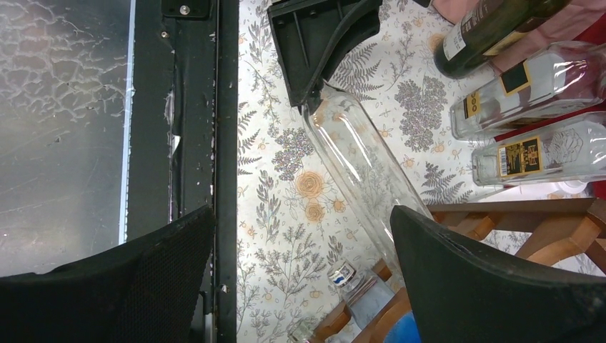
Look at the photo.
I need to move sideways to line up with the pink garment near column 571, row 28, and the move is 12 inches to the right.
In the left-right direction, the bottle near column 499, row 21 is displaced from the claw by 9 inches to the right.
